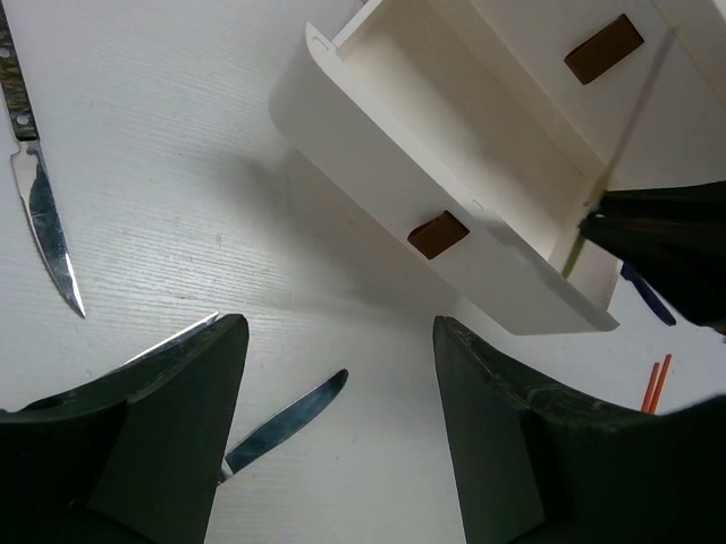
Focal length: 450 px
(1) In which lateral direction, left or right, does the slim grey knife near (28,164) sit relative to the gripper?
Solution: left
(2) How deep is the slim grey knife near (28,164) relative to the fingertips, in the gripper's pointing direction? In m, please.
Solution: 0.155
